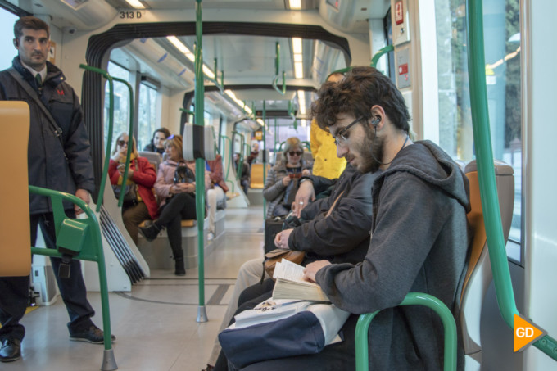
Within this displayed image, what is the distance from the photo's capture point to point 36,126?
7.86 ft

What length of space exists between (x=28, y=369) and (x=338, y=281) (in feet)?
6.10

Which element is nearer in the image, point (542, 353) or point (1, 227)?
point (542, 353)

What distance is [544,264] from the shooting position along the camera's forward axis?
1.11m

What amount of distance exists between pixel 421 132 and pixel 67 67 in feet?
10.5

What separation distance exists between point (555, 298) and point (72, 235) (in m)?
1.90

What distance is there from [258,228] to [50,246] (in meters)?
5.63

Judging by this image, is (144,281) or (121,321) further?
(144,281)

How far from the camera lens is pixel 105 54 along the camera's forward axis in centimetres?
437

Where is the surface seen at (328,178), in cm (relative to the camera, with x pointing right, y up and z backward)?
(42, 6, -374)

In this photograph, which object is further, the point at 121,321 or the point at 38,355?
the point at 121,321

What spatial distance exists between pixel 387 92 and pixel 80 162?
1.96 metres

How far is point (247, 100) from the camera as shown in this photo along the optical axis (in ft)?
35.3

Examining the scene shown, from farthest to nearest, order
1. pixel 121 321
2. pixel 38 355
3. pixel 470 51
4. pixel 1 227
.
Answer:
pixel 121 321, pixel 38 355, pixel 1 227, pixel 470 51

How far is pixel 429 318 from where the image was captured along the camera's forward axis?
44.7 inches

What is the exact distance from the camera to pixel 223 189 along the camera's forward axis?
250 inches

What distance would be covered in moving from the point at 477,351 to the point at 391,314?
0.77ft

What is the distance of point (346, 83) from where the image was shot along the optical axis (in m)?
1.34

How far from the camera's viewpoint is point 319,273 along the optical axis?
1.23 m

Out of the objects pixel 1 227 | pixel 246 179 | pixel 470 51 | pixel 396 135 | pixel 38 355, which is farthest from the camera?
pixel 246 179

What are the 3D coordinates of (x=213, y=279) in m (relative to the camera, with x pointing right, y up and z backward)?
(-0.61, -0.88, -4.12)

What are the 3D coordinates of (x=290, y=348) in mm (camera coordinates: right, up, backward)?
(29, -398, -1077)

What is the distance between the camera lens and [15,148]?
1561 mm
